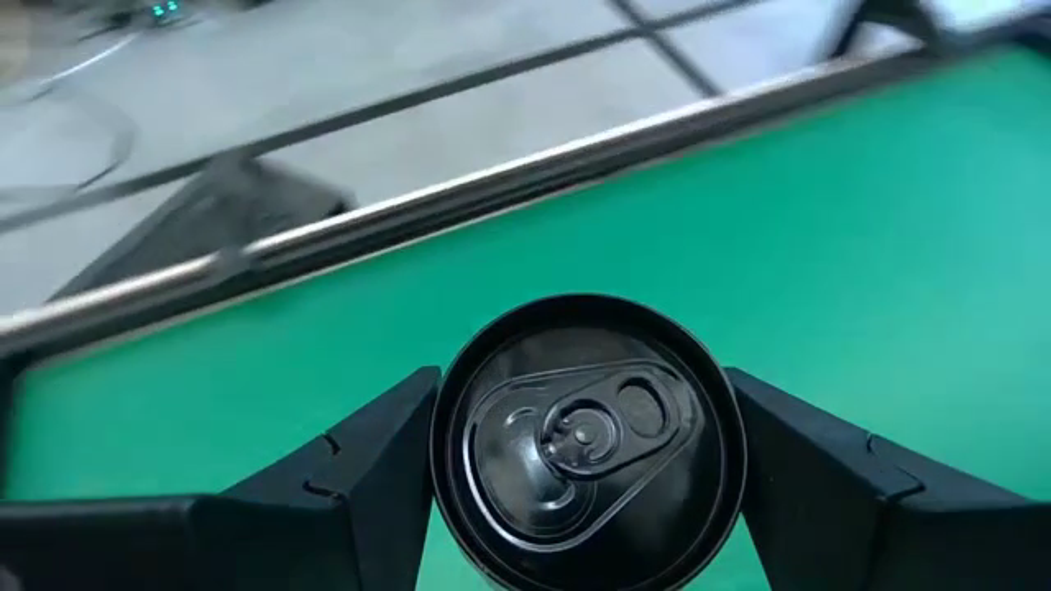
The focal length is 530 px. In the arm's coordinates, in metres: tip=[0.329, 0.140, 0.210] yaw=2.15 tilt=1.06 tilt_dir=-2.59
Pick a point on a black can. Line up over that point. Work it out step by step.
Black can: at (587, 442)
Going straight down, the gripper lands at: (579, 393)
Gap right in the picture ≈ -0.001 m
Gap up in the picture ≈ -0.016 m
Picture right, in the arm's axes = (cos(yaw), sin(yaw)) = (cos(2.15), sin(2.15)) = (-0.547, 0.837)
Picture up, in the arm's axes = (-sin(yaw), cos(yaw)) = (-0.837, -0.547)
Move = gap right × picture right + gap up × picture up = -0.001 × (-0.547, 0.837) + (-0.016) × (-0.837, -0.547) = (0.014, 0.008) m
Target = tip + move = (0.329, 0.140) + (0.014, 0.008) = (0.343, 0.148) m
Length of the move = √(0.014² + 0.008²) = 0.016 m
Lined up already (within 0.02 m)? 0.016 < 0.02, so yes
